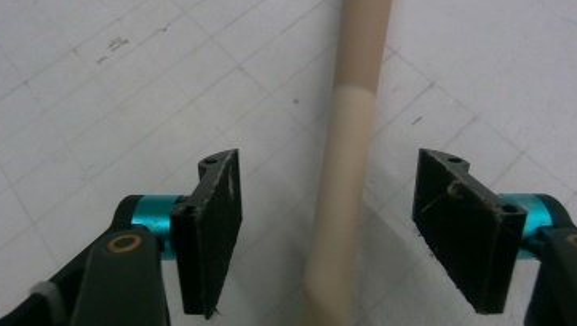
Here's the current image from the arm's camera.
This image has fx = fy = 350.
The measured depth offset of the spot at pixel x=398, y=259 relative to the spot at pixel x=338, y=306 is 0.9 inches.
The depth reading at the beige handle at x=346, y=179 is 4.2 inches.
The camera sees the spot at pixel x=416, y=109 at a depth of 4.9 inches.
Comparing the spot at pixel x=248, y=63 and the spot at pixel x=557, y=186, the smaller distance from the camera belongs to the spot at pixel x=557, y=186.
